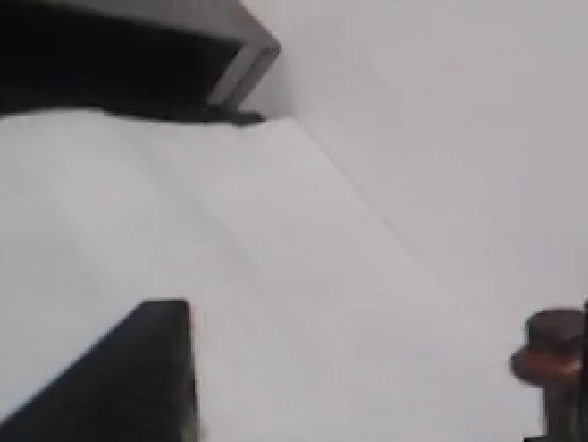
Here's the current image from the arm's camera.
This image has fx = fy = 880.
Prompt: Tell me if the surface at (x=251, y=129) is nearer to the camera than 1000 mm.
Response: yes

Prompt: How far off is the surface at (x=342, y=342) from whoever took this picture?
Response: 635 mm

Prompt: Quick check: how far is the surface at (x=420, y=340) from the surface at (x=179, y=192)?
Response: 230 mm

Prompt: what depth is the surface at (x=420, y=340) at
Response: 720 mm

